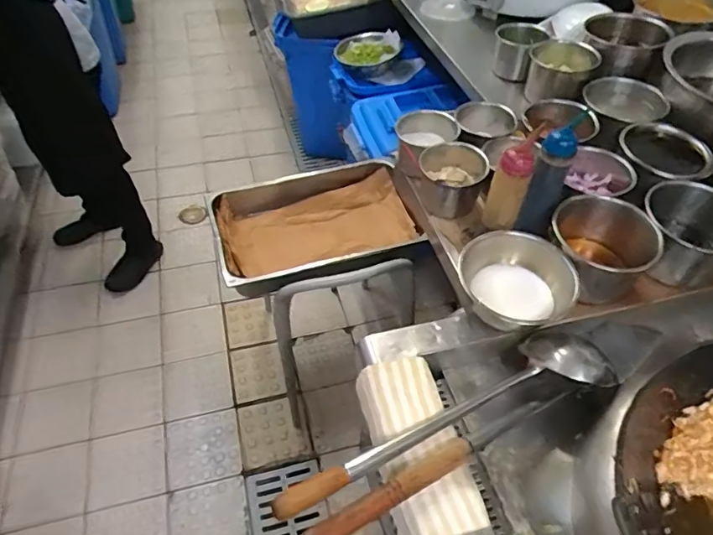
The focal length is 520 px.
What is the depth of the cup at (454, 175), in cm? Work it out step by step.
Edge pixels: (452, 141), (452, 219)
True size ≈ 14.4 cm
Apparent size = 219 − 141 = 78 px
Depth = focal length × true size / apparent size = 520 × 14.4 / 78 = 96.0 cm
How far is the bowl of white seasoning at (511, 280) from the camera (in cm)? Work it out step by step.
Edge pixels: (459, 279), (579, 279)
True size ≈ 18.5 cm
Apparent size = 579 − 459 = 120 px
Depth = focal length × true size / apparent size = 520 × 18.5 / 120 = 80.2 cm
